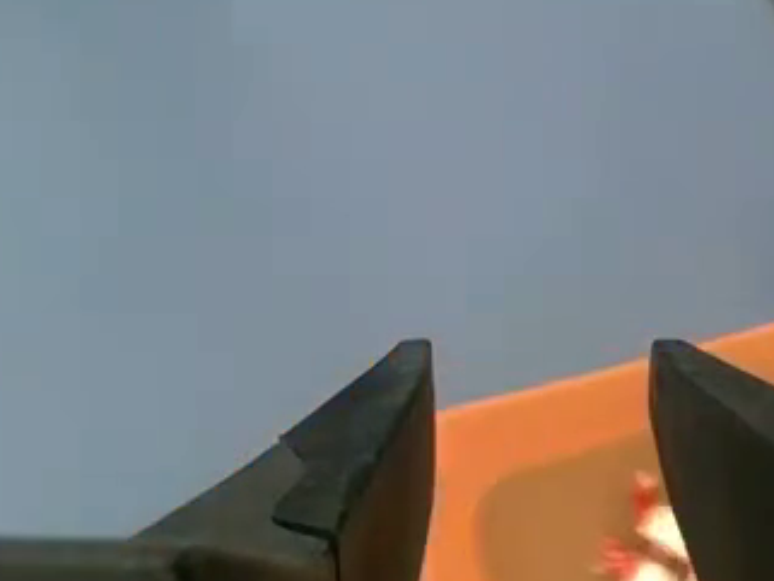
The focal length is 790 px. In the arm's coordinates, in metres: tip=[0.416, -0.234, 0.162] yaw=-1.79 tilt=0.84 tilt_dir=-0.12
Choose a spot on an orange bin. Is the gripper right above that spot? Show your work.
Orange bin: at (543, 449)
Where the gripper would land: (562, 546)
Offset right in the picture ≈ -0.005 m
Offset up in the picture ≈ 0.027 m
Picture right, in the arm's axes = (cos(yaw), sin(yaw)) = (cos(-1.79), sin(-1.79)) = (-0.217, -0.976)
Picture up, in the arm's axes = (-sin(yaw), cos(yaw)) = (0.976, -0.217)
Move = offset right · picture right + offset up · picture up = -0.005 · (-0.217, -0.976) + 0.027 · (0.976, -0.217) = (0.027, -0.001) m
Target = tip + move = (0.416, -0.234) + (0.027, -0.001) = (0.443, -0.235) m
Length of the move = √(0.027² + (-0.001)²) = 0.027 m
Lined up (within 0.02 m)? 0.027 ≥ 0.02, so no
